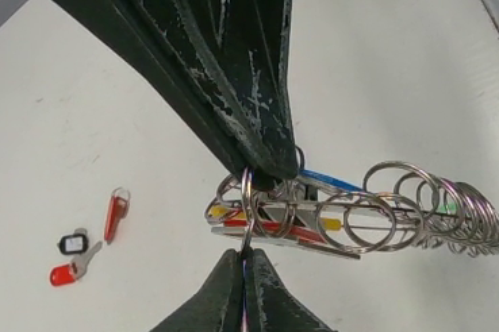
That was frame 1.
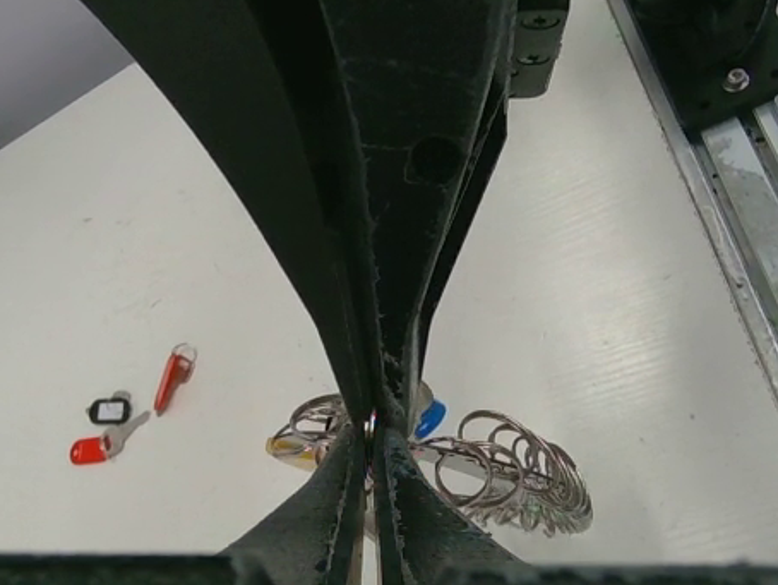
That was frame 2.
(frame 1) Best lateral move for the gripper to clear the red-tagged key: right.
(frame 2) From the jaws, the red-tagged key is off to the left as seen in the photo.
